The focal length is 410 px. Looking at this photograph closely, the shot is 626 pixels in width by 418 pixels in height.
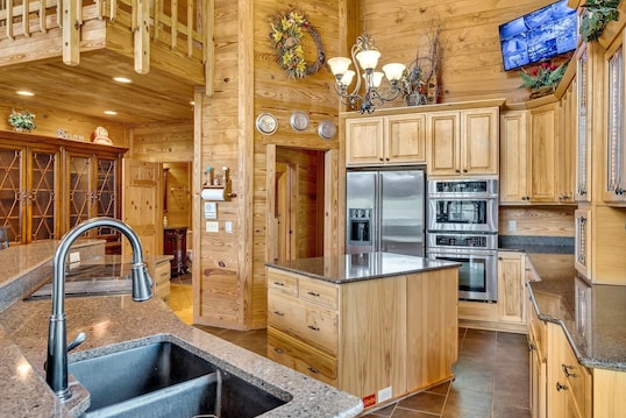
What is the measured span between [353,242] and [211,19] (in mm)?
2967

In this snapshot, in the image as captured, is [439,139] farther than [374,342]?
Yes

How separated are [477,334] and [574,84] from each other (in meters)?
2.51

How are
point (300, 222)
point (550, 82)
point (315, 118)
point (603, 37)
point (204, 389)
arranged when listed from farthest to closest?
point (300, 222) > point (315, 118) > point (550, 82) > point (603, 37) > point (204, 389)

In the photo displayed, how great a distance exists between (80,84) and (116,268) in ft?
8.75

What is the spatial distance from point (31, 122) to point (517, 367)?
5.94 m

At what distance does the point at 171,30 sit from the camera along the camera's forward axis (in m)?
4.08

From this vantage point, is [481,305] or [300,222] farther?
[300,222]

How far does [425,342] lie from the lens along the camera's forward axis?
9.45 ft

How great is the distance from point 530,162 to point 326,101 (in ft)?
7.84

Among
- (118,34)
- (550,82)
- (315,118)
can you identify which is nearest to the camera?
(118,34)

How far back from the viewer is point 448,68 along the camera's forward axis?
5.04 meters

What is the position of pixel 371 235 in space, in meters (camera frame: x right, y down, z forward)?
(0.69, 0.31, 4.79)

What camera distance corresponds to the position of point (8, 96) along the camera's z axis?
509 cm

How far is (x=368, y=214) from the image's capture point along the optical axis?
482cm

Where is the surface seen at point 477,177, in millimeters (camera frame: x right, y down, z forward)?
(1768, -337, 4333)

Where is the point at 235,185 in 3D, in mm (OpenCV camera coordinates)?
(-835, -254, 4543)

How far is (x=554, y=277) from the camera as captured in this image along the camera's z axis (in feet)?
8.42

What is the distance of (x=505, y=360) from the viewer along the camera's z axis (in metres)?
3.46

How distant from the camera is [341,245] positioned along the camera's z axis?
5.02 metres

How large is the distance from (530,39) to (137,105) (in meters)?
4.79

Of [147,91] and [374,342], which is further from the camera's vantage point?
[147,91]

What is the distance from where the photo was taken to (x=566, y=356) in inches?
62.3
